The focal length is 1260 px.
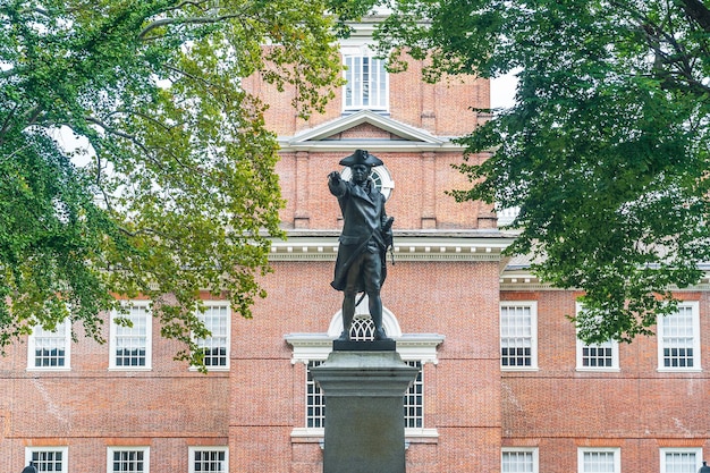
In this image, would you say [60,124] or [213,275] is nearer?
[60,124]

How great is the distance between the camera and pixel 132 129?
23672mm

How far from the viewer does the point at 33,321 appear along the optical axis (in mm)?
25844

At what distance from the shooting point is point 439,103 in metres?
35.6

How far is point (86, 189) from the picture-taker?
21688mm

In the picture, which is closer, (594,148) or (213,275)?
(594,148)

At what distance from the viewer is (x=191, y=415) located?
38406 millimetres

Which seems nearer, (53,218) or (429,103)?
(53,218)

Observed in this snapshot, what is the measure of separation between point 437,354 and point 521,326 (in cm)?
539

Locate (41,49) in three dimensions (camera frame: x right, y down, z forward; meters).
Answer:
(-4.75, -2.84, 19.11)

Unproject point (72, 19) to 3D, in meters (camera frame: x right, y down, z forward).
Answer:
(-5.02, -3.85, 22.38)

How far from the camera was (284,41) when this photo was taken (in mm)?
24203

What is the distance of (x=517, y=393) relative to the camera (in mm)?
38625

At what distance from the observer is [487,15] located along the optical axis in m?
20.8

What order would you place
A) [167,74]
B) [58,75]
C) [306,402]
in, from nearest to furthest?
1. [58,75]
2. [167,74]
3. [306,402]

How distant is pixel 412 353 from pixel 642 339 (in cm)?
853

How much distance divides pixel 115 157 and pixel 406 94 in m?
14.7

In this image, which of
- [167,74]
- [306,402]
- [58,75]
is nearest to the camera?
[58,75]

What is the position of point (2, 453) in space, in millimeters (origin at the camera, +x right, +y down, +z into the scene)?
(-10661, 6558, 38156)

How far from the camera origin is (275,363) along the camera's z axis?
34.5m

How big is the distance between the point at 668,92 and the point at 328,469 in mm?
9727

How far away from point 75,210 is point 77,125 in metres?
1.37

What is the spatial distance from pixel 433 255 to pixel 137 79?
51.2ft
